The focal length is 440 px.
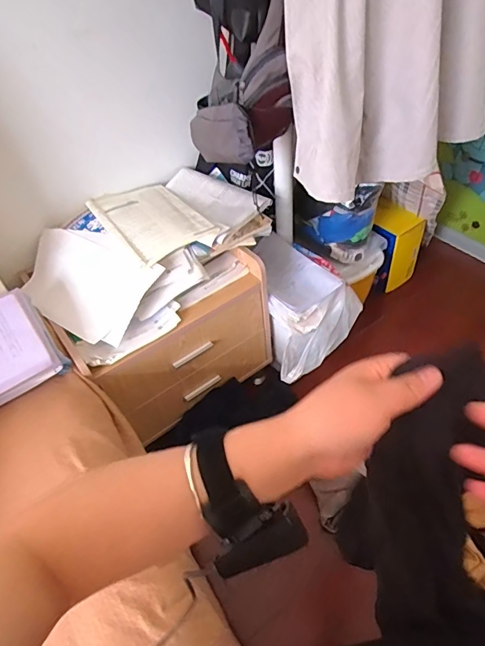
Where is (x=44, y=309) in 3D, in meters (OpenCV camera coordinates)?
(-0.468, -0.031, 1.038)

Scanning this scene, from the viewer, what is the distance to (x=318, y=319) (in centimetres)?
119.1

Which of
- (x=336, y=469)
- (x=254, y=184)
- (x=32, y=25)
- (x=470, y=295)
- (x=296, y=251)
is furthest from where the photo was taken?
(x=470, y=295)

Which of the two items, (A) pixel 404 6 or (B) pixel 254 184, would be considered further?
(B) pixel 254 184

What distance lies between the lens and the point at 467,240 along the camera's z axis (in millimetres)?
1704

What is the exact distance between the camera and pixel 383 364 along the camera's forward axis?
323mm

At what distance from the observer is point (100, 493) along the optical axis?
293mm

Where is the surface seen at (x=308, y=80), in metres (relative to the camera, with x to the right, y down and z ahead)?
(0.115, -0.425, 0.779)

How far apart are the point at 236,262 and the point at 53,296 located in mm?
452

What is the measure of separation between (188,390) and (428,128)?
82.6cm

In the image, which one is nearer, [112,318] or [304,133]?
[304,133]

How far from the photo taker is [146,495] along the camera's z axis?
295 millimetres

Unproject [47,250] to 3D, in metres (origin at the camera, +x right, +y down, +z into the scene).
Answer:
(-0.488, -0.181, 1.101)

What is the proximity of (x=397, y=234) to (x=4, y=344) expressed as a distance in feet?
3.97

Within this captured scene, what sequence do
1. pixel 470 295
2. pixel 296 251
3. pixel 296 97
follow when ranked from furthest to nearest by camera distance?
pixel 470 295, pixel 296 251, pixel 296 97

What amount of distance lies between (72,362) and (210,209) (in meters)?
0.52

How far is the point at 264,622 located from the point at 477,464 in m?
0.93

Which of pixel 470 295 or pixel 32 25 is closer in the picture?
pixel 32 25

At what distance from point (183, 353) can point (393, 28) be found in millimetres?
776

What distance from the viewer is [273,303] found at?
3.815 ft

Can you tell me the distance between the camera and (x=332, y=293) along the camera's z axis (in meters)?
1.22

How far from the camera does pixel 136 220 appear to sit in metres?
1.08

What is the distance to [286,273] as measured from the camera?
127.2cm
